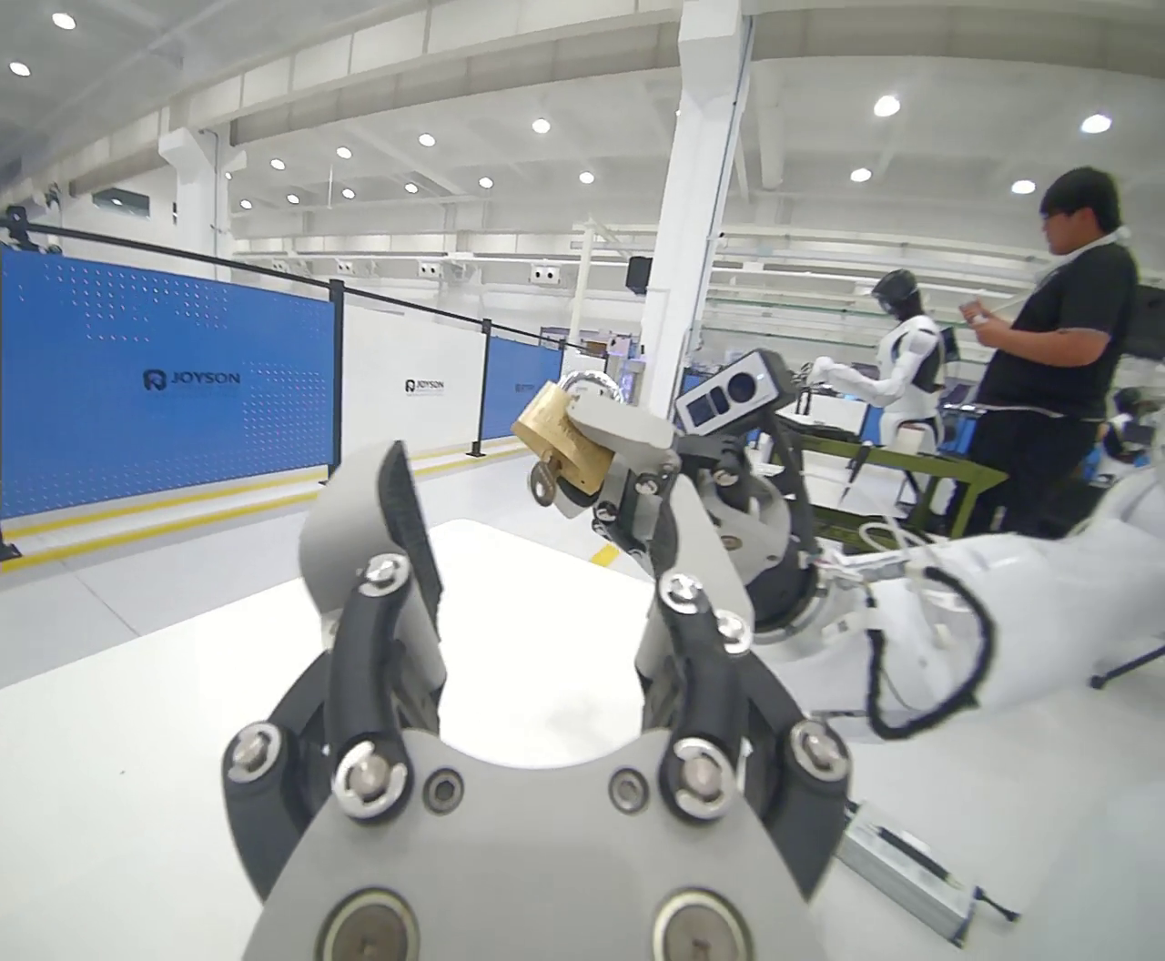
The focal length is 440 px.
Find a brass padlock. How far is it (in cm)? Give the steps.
Pixel: (572, 459)
Endpoints: (525, 408), (587, 494)
Apparent size = sqrt((587 - 525)**2 + (494 - 408)**2) = 106 px
Real size ~ 4.6 cm
Depth = focal length * real size / apparent size = 440 * 4.6 / 106 = 19.1 cm
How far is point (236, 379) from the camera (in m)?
1.98
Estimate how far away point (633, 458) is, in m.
0.20
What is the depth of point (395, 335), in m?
2.78
